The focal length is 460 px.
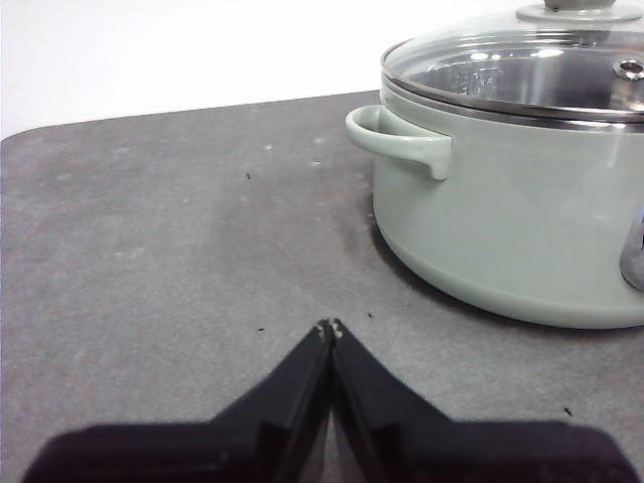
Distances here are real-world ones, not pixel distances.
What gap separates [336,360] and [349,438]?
0.056 ft

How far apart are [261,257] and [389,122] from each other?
0.521ft

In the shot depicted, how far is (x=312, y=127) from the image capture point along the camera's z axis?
633 millimetres

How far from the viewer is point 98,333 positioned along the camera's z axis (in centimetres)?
30.9

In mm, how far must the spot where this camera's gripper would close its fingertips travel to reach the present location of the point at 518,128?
146

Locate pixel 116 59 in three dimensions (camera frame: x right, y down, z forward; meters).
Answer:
(-0.318, -0.272, 0.686)

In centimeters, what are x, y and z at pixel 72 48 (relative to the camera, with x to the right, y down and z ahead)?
(-37.1, -28.0, 66.3)

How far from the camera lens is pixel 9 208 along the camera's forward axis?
18.67 inches

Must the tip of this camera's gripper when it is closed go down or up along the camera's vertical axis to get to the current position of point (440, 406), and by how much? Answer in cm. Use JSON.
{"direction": "down", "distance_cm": 6.1}

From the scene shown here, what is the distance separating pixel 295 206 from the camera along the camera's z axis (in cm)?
44.3

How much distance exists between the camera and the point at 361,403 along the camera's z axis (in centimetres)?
8.4

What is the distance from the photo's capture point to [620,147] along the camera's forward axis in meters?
0.203

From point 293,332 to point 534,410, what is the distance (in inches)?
5.76

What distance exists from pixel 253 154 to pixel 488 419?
419mm

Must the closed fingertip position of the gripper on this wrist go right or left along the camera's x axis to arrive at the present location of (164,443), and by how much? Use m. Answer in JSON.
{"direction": "left", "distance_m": 0.019}

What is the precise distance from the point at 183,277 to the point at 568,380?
27.0cm

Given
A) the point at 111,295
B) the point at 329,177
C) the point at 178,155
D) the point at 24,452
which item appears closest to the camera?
the point at 24,452

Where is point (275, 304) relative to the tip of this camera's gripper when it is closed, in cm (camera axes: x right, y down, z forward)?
(-3.8, 1.7, 19.0)

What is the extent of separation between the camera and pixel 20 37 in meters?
0.636

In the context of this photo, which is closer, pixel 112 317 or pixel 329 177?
pixel 112 317

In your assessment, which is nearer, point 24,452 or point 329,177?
point 24,452

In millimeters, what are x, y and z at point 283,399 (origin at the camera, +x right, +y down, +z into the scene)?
(-9, 30, 86)

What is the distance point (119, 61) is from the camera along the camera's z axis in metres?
0.688

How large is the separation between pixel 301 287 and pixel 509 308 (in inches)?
5.68

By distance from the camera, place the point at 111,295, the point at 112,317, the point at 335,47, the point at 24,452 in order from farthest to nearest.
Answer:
1. the point at 335,47
2. the point at 111,295
3. the point at 112,317
4. the point at 24,452

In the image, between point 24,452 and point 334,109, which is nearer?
point 24,452

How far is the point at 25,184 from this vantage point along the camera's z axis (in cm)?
52.3
